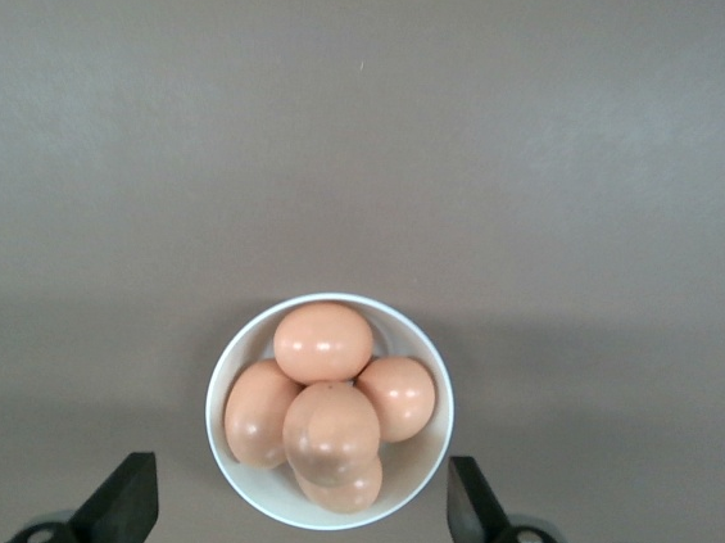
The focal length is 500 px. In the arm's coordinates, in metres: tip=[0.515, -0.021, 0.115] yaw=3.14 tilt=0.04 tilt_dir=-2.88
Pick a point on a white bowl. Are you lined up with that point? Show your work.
White bowl: pixel (411, 460)
Spot straight below the gripper: (307, 420)
Offset right in the image ≈ 0.051 m
Offset up in the image ≈ -0.039 m
Image right, in the arm's axes = (cos(yaw), sin(yaw)) = (cos(3.14), sin(3.14)) = (-1.000, 0.002)
Image up, in the arm's axes = (-sin(yaw), cos(yaw)) = (-0.002, -1.000)
Move = offset right × image right + offset up × image up = 0.051 × (-1.000, 0.002) + (-0.039) × (-0.002, -1.000) = (-0.051, 0.039) m
New position = tip + move = (0.515, -0.021) + (-0.051, 0.039) = (0.464, 0.018) m
Length of the move = √((-0.051)² + 0.039²) = 0.064 m
Lined up (within 0.02 m)? 0.064 ≥ 0.02, so no
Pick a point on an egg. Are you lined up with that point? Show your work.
Egg: pixel (324, 340)
Spot straight below the gripper: (307, 420)
Offset right in the image ≈ 0.008 m
Offset up in the image ≈ 0.027 m
Image right, in the arm's axes = (cos(yaw), sin(yaw)) = (cos(3.14), sin(3.14)) = (-1.000, 0.002)
Image up, in the arm's axes = (-sin(yaw), cos(yaw)) = (-0.002, -1.000)
Move = offset right × image right + offset up × image up = 0.008 × (-1.000, 0.002) + 0.027 × (-0.002, -1.000) = (-0.008, -0.027) m
New position = tip + move = (0.515, -0.021) + (-0.008, -0.027) = (0.507, -0.048) m
Length of the move = √((-0.008)² + (-0.027)²) = 0.028 m
Lined up (within 0.02 m)? 0.028 ≥ 0.02, so no
